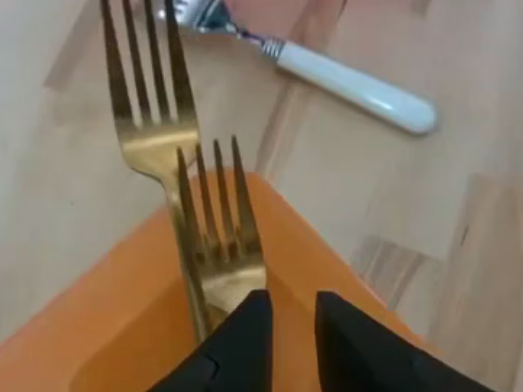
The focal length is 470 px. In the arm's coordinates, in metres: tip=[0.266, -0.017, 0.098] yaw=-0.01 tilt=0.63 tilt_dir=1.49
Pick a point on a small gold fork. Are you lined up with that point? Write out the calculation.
Small gold fork: pixel (233, 278)
Going straight down, the gripper lands at: (263, 334)
Gap right in the picture ≈ -0.014 m
Gap up in the picture ≈ 0.015 m
Picture right, in the arm's axes = (cos(yaw), sin(yaw)) = (cos(-0.01), sin(-0.01)) = (1.000, -0.010)
Picture up, in the arm's axes = (-sin(yaw), cos(yaw)) = (0.010, 1.000)
Move = gap right × picture right + gap up × picture up = -0.014 × (1.000, -0.010) + 0.015 × (0.010, 1.000) = (-0.014, 0.015) m
Goal = tip + move = (0.266, -0.017) + (-0.014, 0.015) = (0.252, -0.002) m
Length of the move = √((-0.014)² + 0.015²) = 0.021 m
Lined up (within 0.02 m)? 0.021 ≥ 0.02, so no
